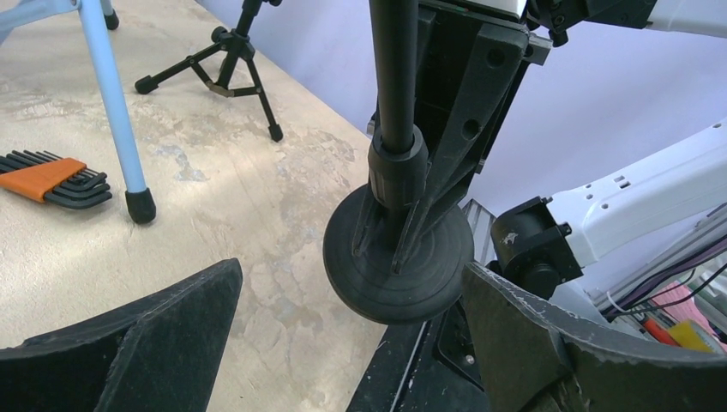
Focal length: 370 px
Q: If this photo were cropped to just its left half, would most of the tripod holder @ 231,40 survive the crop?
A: yes
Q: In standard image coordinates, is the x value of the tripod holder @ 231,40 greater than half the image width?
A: no
